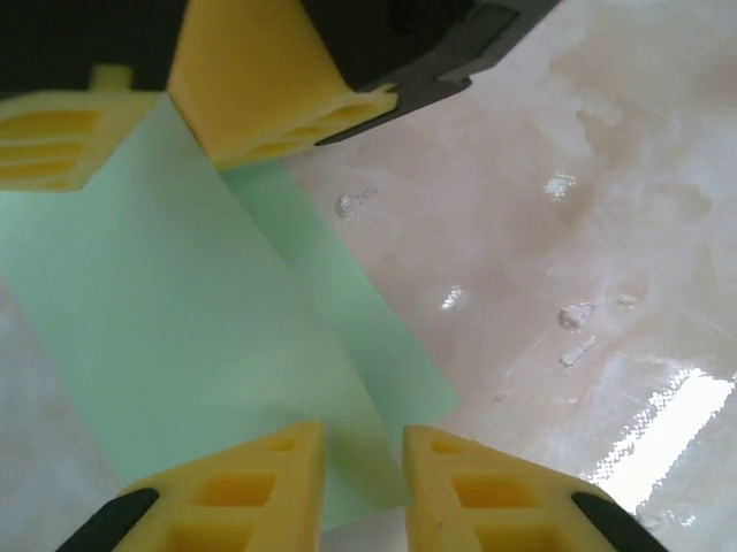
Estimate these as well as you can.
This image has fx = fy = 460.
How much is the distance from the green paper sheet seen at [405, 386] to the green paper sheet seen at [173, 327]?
approximately 7.3 centimetres
